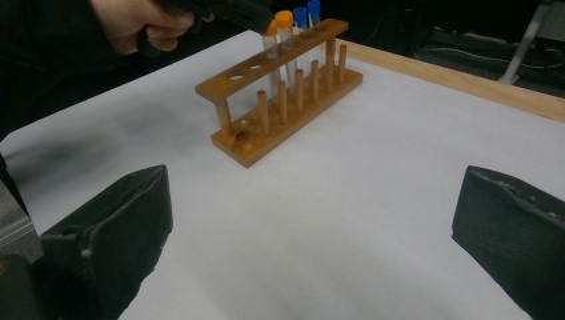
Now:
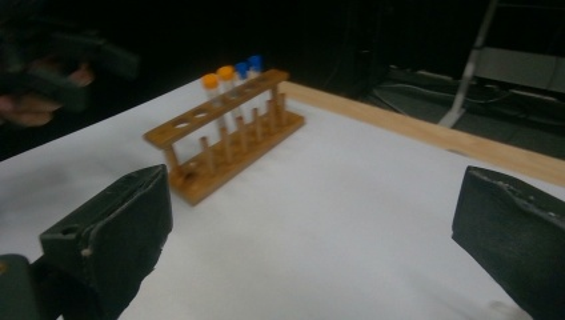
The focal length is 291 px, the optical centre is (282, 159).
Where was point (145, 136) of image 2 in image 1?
[198, 88]
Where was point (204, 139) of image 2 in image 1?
[261, 93]
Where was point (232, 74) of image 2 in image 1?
[290, 20]
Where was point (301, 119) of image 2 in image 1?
[359, 76]
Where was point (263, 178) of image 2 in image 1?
[320, 139]
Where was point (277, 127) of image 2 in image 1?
[334, 84]
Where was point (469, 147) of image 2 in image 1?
[561, 112]
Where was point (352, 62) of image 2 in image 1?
[394, 21]
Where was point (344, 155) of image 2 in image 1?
[411, 117]
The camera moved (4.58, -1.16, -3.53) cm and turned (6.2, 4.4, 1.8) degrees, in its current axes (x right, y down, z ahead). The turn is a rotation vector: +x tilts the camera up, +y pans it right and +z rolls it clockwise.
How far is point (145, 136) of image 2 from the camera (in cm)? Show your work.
Same point in image 1: (198, 88)
Lens distortion: small
Without the rotation = (198, 88) rotated by (-6.2, -4.4, -1.8) degrees = (173, 122)
Parallax in x = 173 − 145 = 28 px
Pixels from centre = 173 − 282 = -109 px
Depth = (focal length × move right − pixels from centre × move ahead) / parallax = (291 × 4.58 − (-109) × (-3.53)) / 28 = (1332.78 − 384.77) / 28 = 948.01 / 28 = 33.9 cm
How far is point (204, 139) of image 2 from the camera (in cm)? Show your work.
Same point in image 1: (261, 93)
Lens distortion: small
Without the rotation = (261, 93) rotated by (-6.2, -4.4, -1.8) degrees = (237, 126)
Parallax in x = 237 − 204 = 33 px
Pixels from centre = 237 − 282 = -45 px
Depth = (focal length × move right − pixels from centre × move ahead) / parallax = (291 × 4.58 − (-45) × (-3.53)) / 33 = (1332.78 − 158.85) / 33 = 1173.93 / 33 = 35.6 cm
